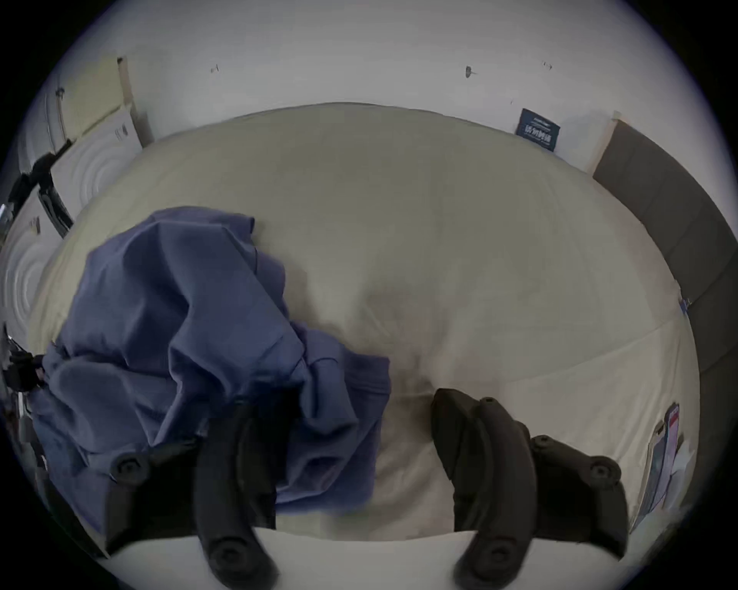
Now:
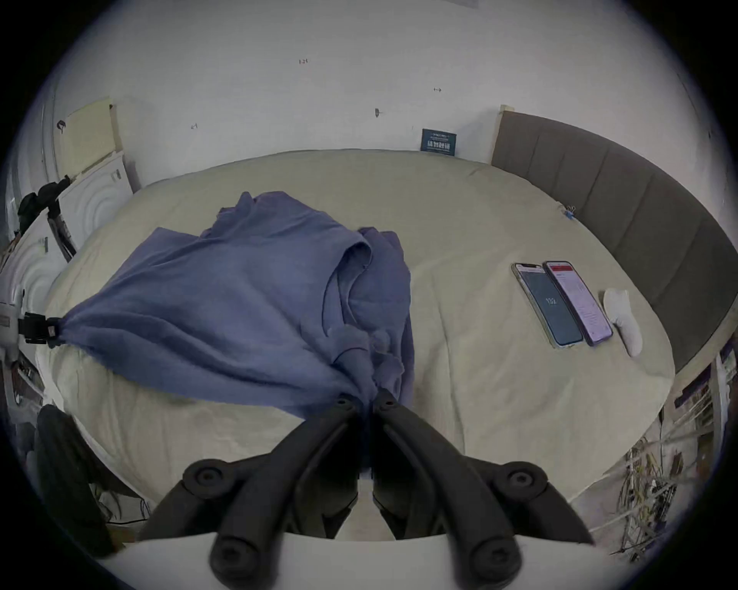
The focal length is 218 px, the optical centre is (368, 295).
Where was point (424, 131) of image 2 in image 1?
[525, 112]
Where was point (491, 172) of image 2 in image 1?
[610, 200]
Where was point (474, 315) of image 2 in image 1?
out of view
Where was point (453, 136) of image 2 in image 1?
[556, 128]
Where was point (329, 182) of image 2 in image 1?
[430, 172]
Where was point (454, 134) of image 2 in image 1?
[557, 126]
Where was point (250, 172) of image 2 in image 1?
[279, 127]
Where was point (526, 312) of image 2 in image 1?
out of view
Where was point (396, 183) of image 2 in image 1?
[543, 205]
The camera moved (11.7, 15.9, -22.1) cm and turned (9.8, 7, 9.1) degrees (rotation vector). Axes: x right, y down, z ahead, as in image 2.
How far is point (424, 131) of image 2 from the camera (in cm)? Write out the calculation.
In image 1: (525, 112)
Lens distortion: too large to triangulate
Estimated depth ≈ 84.1 cm
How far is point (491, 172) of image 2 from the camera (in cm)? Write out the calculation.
In image 1: (610, 200)
Lens distortion: too large to triangulate
Estimated depth ≈ 64.3 cm
